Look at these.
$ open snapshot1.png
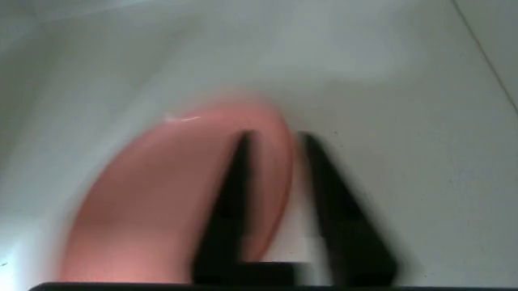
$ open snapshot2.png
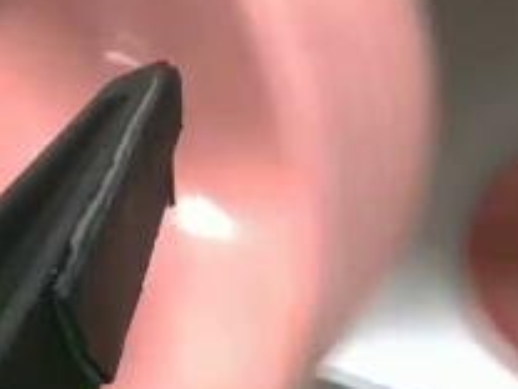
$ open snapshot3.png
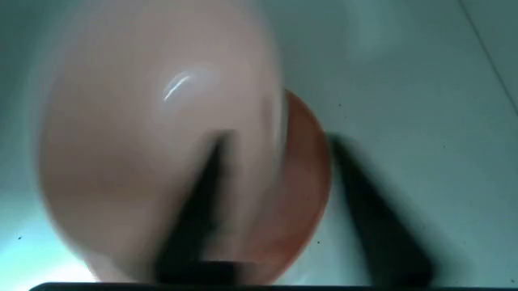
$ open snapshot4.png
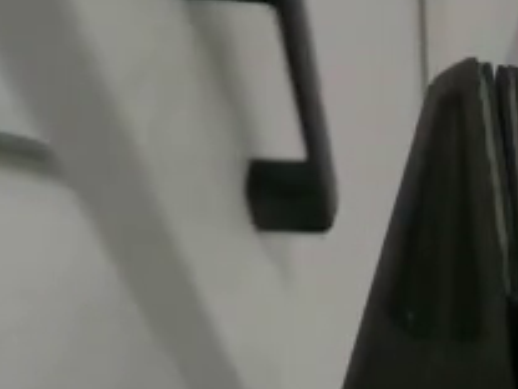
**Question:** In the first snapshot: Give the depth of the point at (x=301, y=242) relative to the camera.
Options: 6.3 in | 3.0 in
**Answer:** 6.3 in

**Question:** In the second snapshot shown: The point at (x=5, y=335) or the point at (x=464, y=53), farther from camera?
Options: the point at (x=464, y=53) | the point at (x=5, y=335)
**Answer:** the point at (x=464, y=53)

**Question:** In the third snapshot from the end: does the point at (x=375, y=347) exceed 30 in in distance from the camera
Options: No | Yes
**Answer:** No

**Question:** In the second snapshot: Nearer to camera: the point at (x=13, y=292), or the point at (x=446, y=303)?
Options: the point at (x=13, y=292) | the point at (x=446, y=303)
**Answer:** the point at (x=13, y=292)

